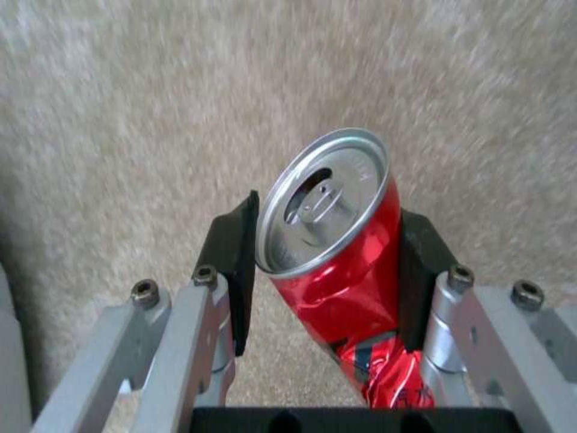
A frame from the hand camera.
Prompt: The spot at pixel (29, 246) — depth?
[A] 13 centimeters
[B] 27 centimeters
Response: [B] 27 centimeters

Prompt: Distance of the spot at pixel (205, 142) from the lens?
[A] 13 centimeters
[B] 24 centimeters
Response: [B] 24 centimeters

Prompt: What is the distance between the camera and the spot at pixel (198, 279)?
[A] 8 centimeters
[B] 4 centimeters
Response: [A] 8 centimeters

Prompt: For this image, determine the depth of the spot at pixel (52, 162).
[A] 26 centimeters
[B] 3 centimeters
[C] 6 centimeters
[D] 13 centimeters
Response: [A] 26 centimeters

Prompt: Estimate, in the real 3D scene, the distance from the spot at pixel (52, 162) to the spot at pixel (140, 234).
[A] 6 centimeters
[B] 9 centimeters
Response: [B] 9 centimeters

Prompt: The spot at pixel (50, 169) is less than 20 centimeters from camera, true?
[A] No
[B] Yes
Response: [A] No

